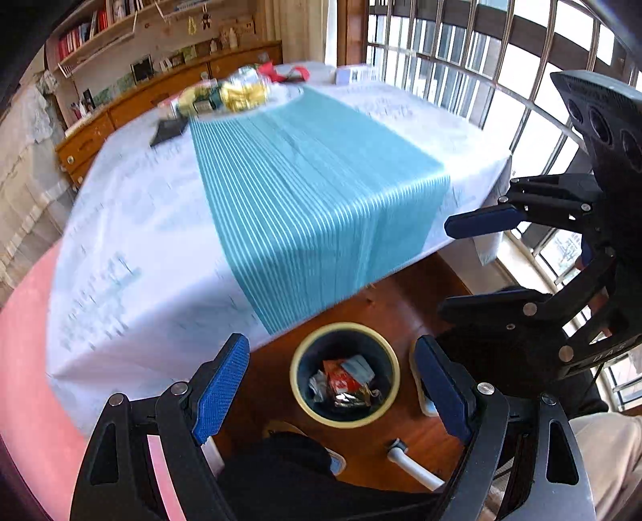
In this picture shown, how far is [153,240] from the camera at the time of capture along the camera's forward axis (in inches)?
6.80

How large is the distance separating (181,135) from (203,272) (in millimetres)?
285

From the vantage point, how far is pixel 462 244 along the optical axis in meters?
0.748

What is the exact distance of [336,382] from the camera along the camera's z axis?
63.5cm

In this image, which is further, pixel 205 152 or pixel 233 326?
pixel 205 152

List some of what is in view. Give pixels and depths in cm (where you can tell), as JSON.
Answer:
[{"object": "wood floor", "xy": [385, 305], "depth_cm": 85.9}, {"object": "teal striped runner", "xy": [317, 200], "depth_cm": 19.1}, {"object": "table", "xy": [120, 225]}]

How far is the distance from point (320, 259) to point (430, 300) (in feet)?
2.535

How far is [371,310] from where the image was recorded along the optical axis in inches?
33.32

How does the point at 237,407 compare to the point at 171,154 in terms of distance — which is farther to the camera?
the point at 237,407

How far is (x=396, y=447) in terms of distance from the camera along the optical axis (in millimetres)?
579

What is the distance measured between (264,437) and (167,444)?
74.6cm

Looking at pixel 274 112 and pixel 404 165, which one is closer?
pixel 404 165

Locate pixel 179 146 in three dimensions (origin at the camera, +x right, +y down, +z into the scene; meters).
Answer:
(-0.214, -0.182, 0.263)

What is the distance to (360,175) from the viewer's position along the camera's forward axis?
21.0cm

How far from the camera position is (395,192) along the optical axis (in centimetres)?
20.0

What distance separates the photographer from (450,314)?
0.115 m

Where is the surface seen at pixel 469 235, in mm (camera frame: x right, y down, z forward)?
(98, -28, 156)

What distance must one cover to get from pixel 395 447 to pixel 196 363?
64.4 cm
